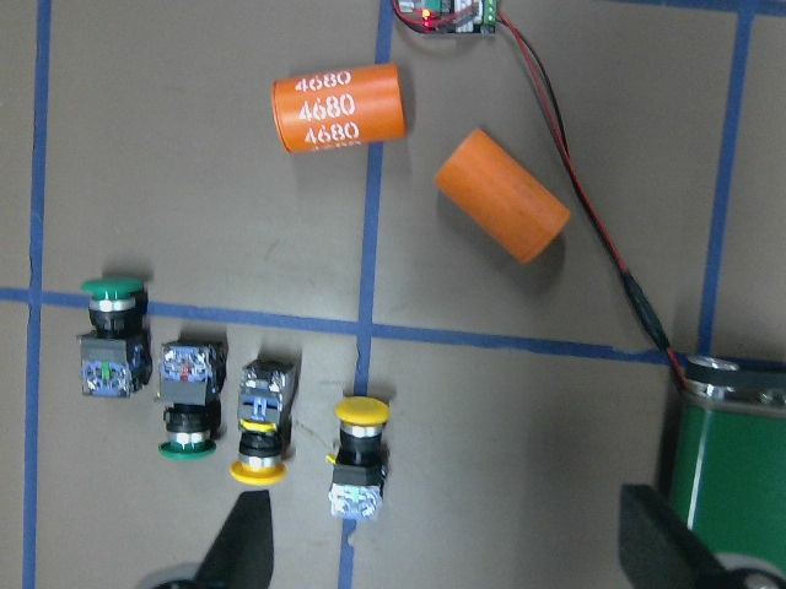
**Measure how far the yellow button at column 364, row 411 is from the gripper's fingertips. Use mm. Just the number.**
225

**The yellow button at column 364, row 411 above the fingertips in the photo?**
yes

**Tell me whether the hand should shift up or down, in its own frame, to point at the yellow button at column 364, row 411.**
down

